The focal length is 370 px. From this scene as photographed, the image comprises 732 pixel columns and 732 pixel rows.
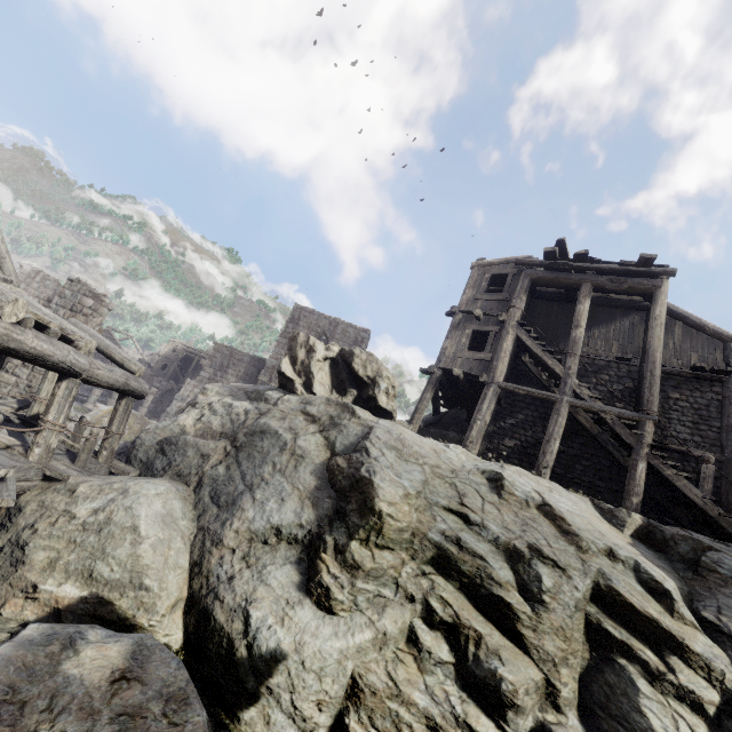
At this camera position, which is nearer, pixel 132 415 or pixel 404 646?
pixel 404 646

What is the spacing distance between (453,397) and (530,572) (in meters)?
10.9

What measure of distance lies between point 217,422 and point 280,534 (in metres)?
5.14

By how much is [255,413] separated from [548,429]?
939 centimetres

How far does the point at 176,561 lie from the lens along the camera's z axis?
273 inches

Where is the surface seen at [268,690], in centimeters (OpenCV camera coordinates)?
(-141, 469, 529)

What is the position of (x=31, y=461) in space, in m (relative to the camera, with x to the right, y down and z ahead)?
(-6.77, 1.93, 7.41)

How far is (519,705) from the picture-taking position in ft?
17.4

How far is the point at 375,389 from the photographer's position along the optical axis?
10.6 metres

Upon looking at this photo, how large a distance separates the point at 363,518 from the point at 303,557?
4.51 feet

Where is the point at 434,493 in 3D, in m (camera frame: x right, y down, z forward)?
(1.43, 2.68, 7.70)

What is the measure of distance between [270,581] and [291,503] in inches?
59.0

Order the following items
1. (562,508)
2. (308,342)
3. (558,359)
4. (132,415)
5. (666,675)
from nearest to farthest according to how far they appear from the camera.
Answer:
(666,675)
(562,508)
(308,342)
(558,359)
(132,415)

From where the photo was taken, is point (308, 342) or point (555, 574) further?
point (308, 342)

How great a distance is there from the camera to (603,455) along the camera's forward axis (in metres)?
13.0

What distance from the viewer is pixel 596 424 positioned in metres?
13.4

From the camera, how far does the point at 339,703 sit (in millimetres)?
5473

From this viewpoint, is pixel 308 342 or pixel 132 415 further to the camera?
pixel 132 415

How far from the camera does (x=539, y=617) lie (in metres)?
6.10

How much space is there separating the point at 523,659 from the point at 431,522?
242cm

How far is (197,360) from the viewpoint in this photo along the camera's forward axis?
5212cm

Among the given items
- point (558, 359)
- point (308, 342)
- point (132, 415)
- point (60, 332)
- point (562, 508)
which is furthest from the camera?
point (132, 415)

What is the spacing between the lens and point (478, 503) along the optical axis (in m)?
7.57
